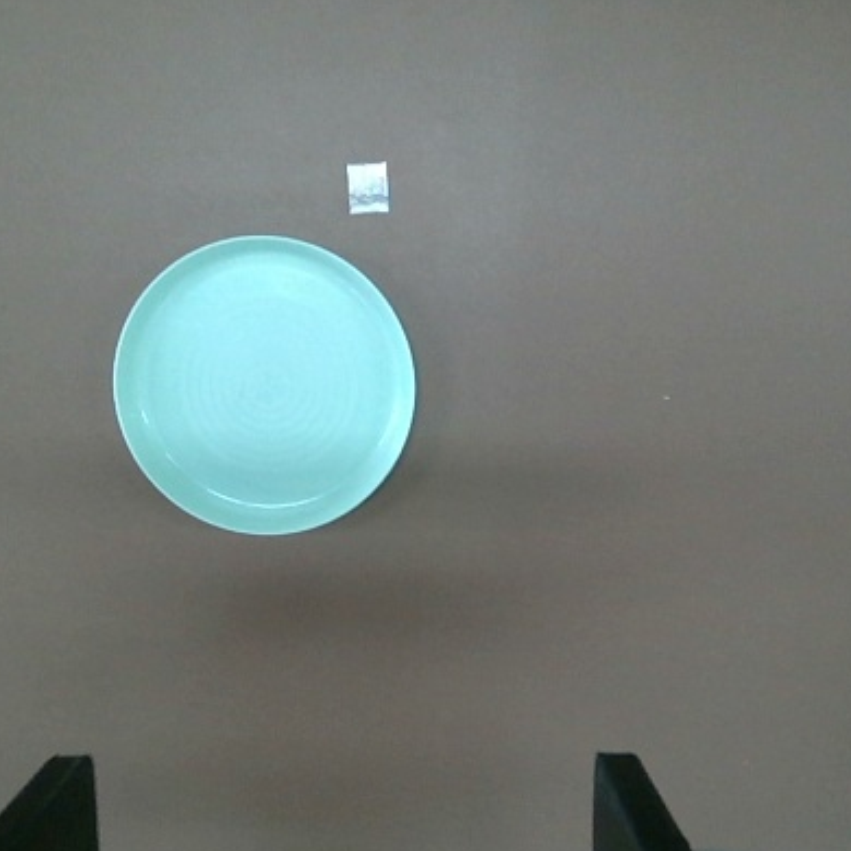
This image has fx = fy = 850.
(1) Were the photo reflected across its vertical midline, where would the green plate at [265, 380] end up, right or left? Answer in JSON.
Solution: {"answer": "right"}
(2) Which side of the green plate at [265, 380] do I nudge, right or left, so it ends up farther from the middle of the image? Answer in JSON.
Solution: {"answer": "right"}
